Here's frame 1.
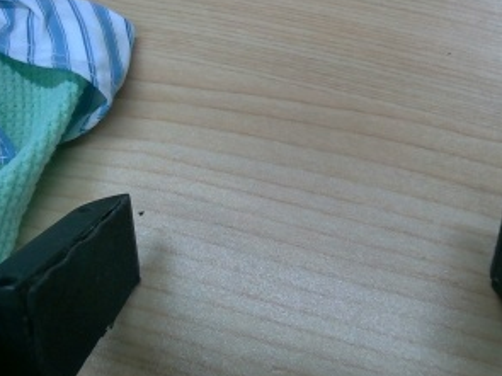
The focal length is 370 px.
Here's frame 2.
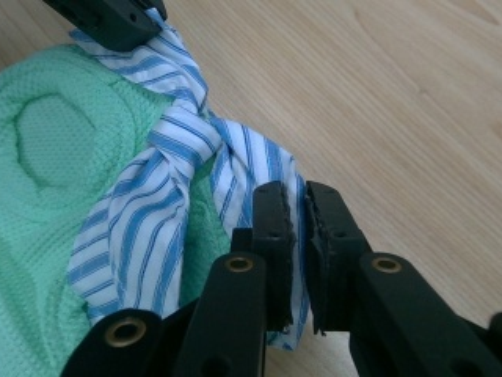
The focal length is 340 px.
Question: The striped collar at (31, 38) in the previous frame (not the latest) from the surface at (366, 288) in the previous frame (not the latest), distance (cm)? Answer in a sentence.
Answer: The Euclidean distance from the striped collar at (31, 38) in the previous frame (not the latest) to the surface at (366, 288) in the previous frame (not the latest) measures 12.0 centimeters.

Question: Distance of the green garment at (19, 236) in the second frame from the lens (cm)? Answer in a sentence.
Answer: Along the camera's viewing axis, the green garment at (19, 236) in the second frame is 12.5 centimeters out.

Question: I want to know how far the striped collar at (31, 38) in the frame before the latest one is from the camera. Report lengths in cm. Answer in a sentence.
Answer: The depth of the striped collar at (31, 38) in the frame before the latest one is 11.5 centimeters.

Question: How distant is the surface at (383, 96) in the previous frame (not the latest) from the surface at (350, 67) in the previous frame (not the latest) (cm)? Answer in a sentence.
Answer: The distance separating the surface at (350, 67) in the previous frame (not the latest) and the surface at (383, 96) in the previous frame (not the latest) is roughly 1.6 centimeters.

